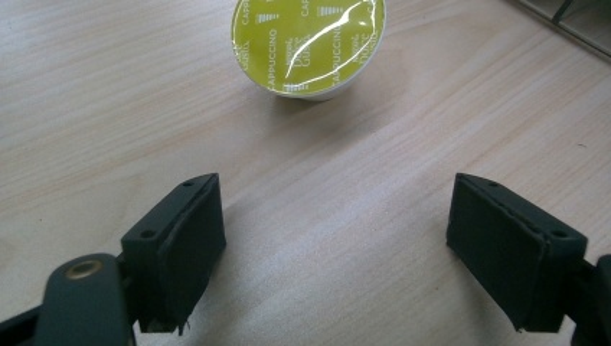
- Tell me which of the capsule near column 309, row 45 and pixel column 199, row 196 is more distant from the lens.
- The capsule near column 309, row 45, by depth.
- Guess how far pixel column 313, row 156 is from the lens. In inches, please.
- 5.1 in, roughly.
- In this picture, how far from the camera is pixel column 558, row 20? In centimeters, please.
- Around 15.7 cm.
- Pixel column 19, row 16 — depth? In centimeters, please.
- Depth: 16.9 cm.
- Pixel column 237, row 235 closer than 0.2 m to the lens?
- yes
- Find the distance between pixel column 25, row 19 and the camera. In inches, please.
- I'd say 6.6 in.
